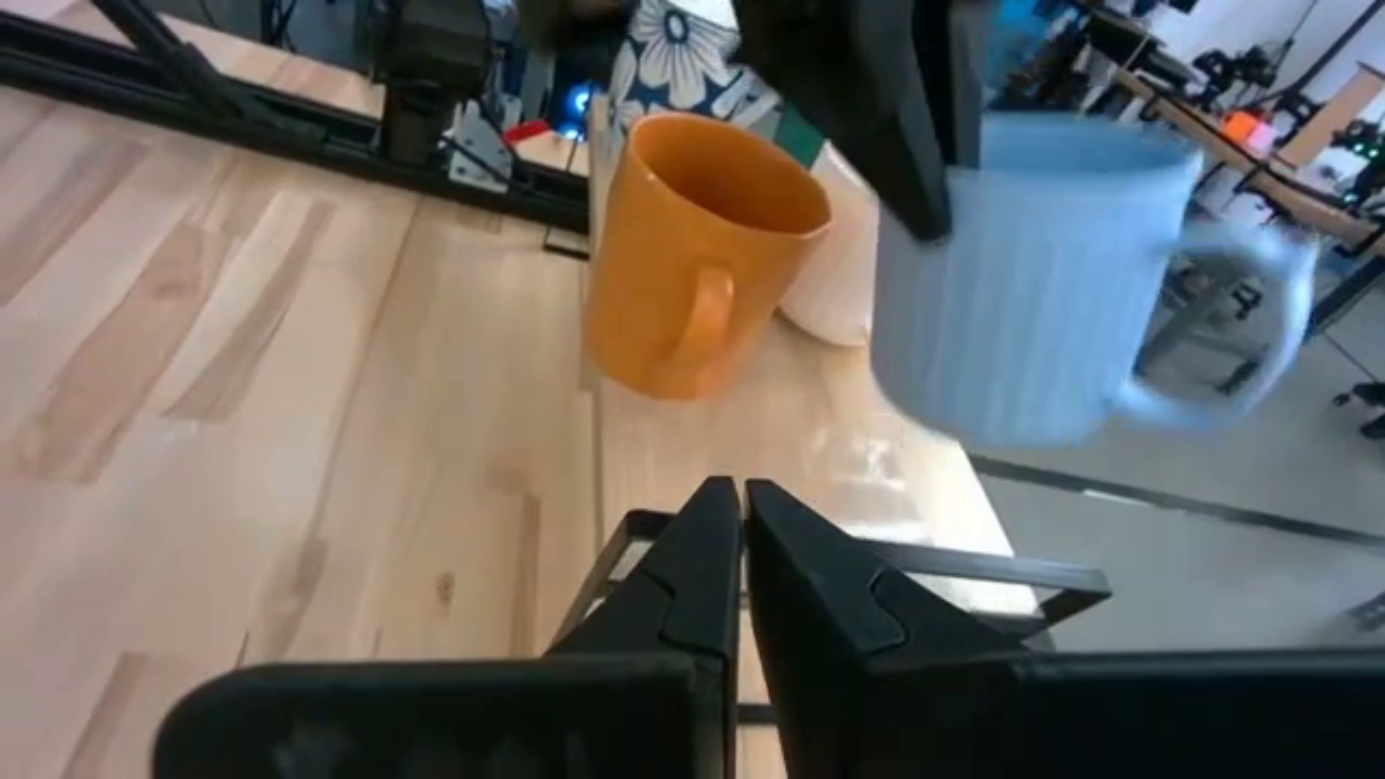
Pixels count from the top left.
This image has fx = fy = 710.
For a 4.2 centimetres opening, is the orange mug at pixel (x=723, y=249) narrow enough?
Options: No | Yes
No
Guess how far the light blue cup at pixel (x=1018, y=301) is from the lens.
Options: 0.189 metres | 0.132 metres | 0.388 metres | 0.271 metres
0.189 metres
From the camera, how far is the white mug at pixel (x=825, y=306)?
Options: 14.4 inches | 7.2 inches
14.4 inches
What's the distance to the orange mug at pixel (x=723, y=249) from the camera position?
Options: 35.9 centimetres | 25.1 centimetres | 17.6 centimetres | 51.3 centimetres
25.1 centimetres
